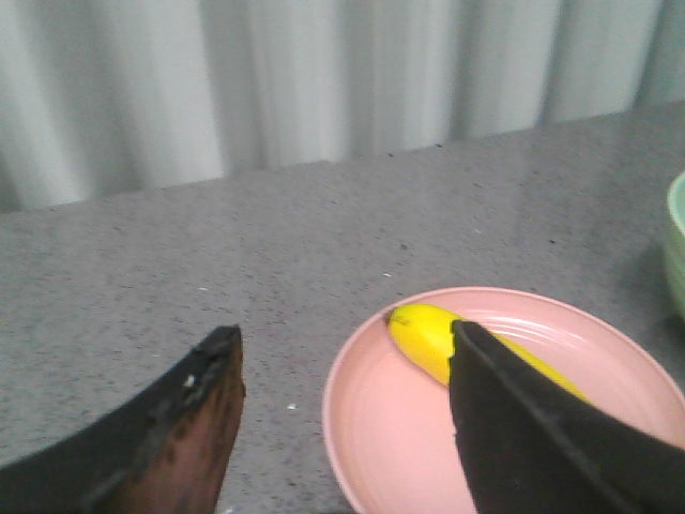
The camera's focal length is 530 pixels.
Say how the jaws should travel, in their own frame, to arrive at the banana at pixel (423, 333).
Right by 2.1 inches / down by 4.0 inches / forward by 7.5 inches
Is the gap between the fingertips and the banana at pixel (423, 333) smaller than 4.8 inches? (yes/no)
No
